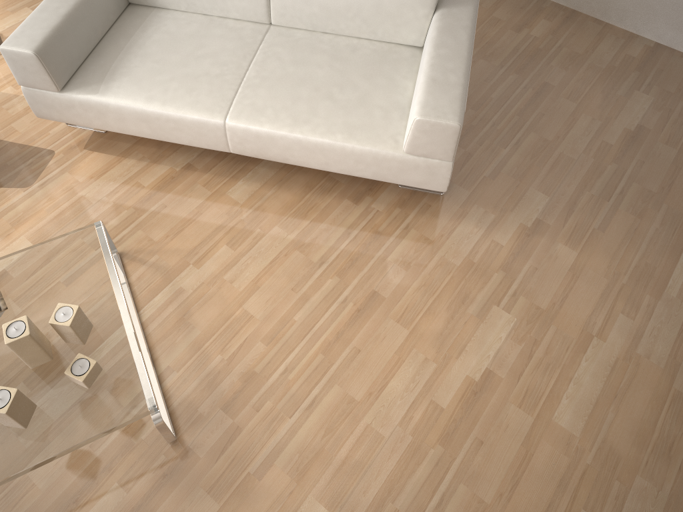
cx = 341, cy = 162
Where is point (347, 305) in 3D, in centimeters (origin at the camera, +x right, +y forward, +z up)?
(2, 217, -53)

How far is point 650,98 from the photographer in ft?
9.56

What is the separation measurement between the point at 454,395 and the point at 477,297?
38cm

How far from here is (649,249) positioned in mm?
2346

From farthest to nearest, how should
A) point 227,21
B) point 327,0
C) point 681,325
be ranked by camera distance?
point 227,21 > point 327,0 > point 681,325

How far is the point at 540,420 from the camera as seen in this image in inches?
75.3

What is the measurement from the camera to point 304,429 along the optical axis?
189 cm

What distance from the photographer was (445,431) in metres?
1.89

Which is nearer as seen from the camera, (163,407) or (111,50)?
(163,407)

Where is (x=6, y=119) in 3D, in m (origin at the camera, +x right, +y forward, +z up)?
(-1.59, 2.77, 0.21)

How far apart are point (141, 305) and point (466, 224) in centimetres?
131

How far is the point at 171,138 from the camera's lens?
239 centimetres

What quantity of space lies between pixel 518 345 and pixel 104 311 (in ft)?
4.64

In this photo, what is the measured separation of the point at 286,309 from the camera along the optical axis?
7.07 feet

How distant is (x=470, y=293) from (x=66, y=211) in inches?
65.8

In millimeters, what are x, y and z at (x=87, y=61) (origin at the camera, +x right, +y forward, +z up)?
(-1066, 2454, 427)

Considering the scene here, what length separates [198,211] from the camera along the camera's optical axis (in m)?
2.44

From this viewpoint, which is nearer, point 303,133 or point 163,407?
point 163,407

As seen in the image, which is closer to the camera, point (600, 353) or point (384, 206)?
point (600, 353)

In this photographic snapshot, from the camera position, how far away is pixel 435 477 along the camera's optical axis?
70.9 inches

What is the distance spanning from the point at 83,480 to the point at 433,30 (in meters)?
1.97

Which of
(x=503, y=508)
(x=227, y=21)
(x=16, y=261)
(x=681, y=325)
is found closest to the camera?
(x=503, y=508)

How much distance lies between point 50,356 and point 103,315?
185 millimetres
